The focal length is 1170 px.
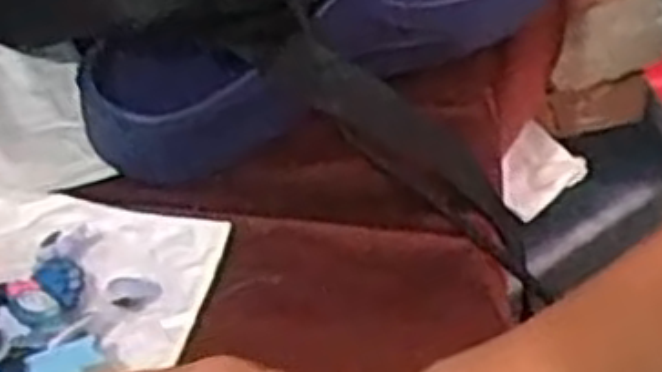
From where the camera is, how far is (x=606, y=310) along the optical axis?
0.368 m

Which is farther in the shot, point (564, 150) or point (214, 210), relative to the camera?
point (564, 150)

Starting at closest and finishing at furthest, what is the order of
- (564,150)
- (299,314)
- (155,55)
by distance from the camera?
(299,314) → (155,55) → (564,150)

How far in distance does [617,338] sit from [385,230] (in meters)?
0.170

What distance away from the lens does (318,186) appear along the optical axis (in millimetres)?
539

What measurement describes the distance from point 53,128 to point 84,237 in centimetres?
8.1

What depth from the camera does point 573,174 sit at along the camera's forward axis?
2.482ft

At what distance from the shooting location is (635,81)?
2.554 feet

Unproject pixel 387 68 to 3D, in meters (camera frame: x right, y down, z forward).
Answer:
(0.028, -0.058, 0.573)

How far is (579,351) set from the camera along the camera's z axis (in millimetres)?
358

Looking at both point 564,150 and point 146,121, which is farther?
point 564,150

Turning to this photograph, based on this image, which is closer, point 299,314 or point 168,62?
point 299,314

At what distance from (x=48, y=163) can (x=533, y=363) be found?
0.890 ft

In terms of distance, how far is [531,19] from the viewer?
0.623m

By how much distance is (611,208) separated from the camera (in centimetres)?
77.2

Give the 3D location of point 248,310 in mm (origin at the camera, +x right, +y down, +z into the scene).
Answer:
(-33, 51, 486)

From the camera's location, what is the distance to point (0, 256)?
19.88 inches

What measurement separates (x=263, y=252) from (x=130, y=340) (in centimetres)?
6.5

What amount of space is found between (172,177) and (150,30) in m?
0.072

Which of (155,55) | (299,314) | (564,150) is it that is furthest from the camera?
(564,150)

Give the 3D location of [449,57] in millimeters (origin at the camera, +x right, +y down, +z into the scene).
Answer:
(61, -66, 594)

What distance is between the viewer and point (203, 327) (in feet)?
1.570

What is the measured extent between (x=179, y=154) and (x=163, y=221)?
31mm
